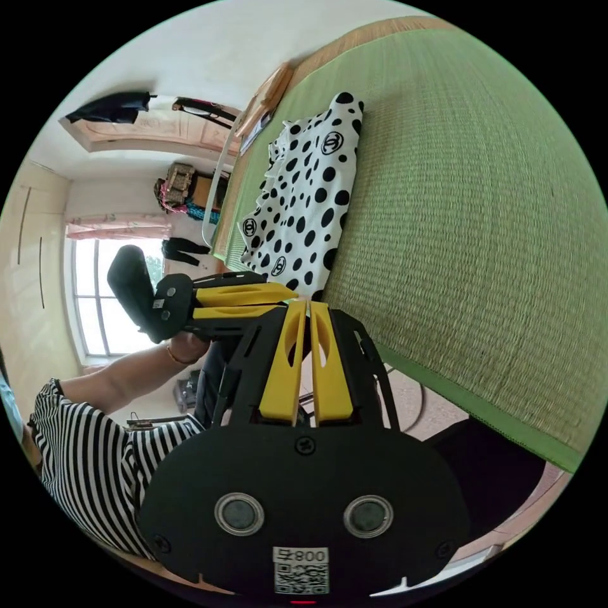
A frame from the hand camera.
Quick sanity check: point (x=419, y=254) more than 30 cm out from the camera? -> nope
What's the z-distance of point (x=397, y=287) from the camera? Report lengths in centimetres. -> 15.9 cm
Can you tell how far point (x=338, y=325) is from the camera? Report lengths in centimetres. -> 9.8 cm
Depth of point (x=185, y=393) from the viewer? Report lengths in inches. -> 105.2 in
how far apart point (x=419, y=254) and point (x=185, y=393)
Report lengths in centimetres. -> 386.5 cm
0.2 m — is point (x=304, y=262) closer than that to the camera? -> nope
